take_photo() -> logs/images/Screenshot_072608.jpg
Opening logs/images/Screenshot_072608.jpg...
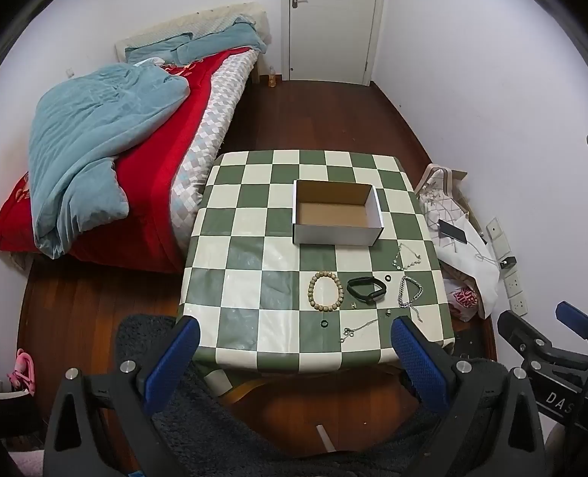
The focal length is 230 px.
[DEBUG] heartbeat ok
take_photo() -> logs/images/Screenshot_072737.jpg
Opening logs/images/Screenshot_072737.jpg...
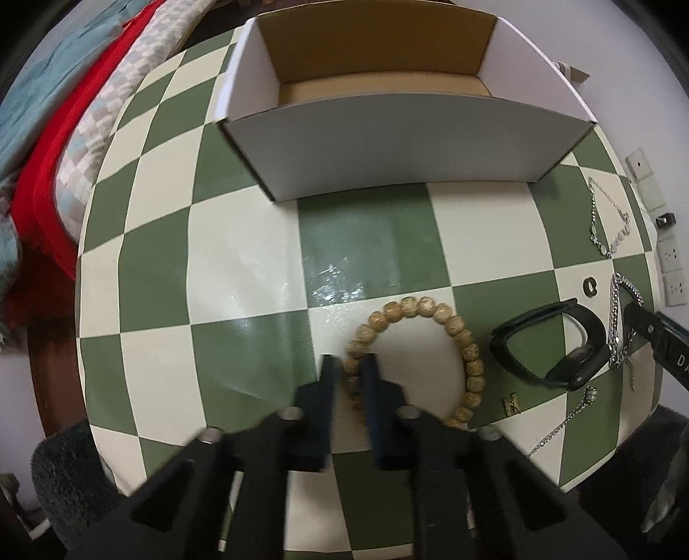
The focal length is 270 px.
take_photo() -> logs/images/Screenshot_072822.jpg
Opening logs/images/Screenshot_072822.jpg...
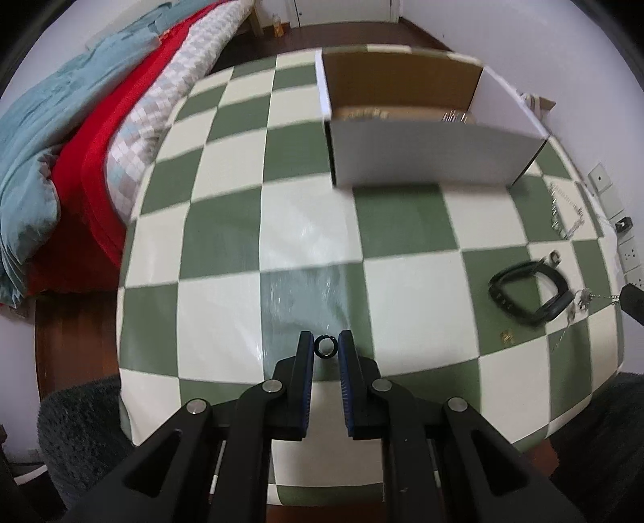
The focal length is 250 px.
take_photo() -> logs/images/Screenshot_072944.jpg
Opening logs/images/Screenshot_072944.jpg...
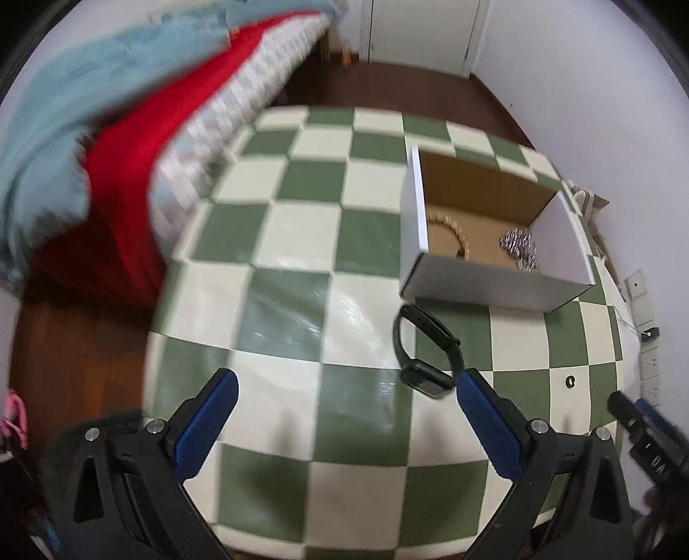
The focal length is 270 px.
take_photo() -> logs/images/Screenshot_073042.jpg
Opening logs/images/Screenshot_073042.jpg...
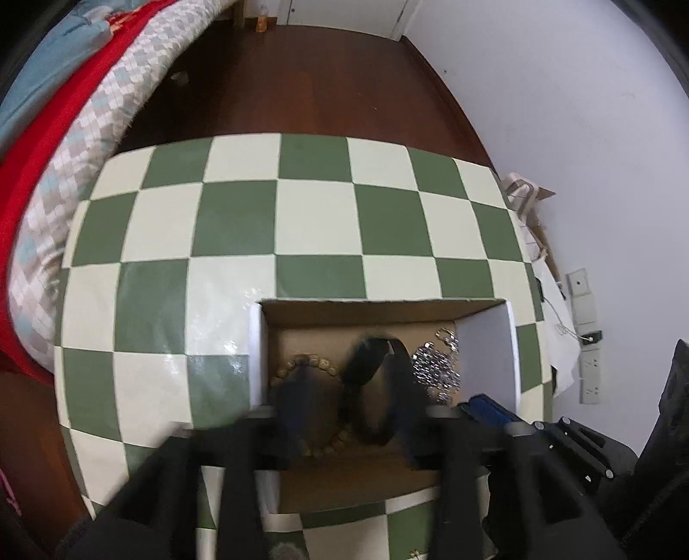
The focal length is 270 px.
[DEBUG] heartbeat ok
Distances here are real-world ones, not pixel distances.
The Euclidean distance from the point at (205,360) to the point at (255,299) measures 63 millimetres.
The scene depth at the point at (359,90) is 966 millimetres.
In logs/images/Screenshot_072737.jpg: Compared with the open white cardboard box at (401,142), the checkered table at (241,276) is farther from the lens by 37 millimetres.
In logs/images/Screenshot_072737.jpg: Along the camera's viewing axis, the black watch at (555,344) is 121 millimetres out.
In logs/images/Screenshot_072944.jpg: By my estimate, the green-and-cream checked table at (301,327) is 213 millimetres from the camera.
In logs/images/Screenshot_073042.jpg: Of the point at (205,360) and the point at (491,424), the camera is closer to the point at (491,424).
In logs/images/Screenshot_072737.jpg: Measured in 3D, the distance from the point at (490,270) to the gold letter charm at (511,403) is 78 millimetres.
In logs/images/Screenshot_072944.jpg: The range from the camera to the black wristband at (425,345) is 211 millimetres.
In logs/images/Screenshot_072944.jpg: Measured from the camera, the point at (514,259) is 248 millimetres away.
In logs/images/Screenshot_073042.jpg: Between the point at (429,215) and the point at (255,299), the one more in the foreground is the point at (255,299).
